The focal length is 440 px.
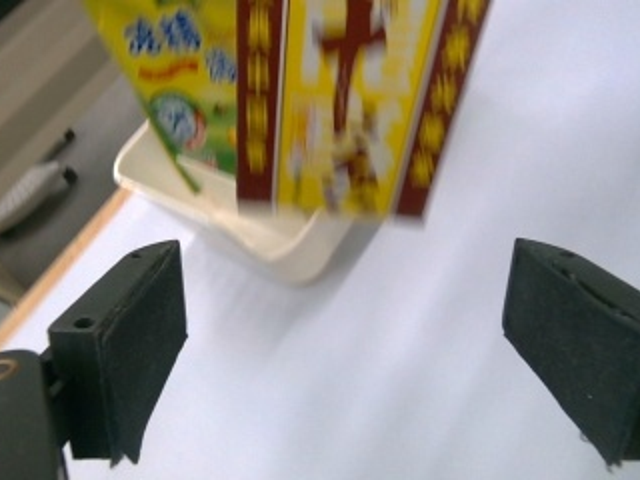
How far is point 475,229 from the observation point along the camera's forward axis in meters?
0.268

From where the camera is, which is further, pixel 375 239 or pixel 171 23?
pixel 375 239

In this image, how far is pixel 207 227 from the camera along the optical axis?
0.251 metres

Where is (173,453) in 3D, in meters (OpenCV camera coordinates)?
(-0.090, 0.131, 0.261)

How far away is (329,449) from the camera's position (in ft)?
0.754

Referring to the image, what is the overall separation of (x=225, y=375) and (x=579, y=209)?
0.233 metres

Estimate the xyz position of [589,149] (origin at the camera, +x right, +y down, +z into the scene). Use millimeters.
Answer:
(162, -55, 269)

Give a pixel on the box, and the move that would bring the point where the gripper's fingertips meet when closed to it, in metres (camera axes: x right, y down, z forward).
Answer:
[345, 99], offset (0.004, -0.052, 0.023)

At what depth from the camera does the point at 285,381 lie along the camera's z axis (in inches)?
10.23

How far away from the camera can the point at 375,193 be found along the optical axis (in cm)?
15.4

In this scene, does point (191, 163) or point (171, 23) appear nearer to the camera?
point (171, 23)

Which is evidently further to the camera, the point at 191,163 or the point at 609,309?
the point at 191,163

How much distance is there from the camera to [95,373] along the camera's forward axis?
0.209 ft

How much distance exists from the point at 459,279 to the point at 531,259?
16.8 centimetres

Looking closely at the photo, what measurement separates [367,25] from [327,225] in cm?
14.9

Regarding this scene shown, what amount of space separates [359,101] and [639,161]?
0.670ft

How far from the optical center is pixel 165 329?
0.087m

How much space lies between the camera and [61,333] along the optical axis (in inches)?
2.45
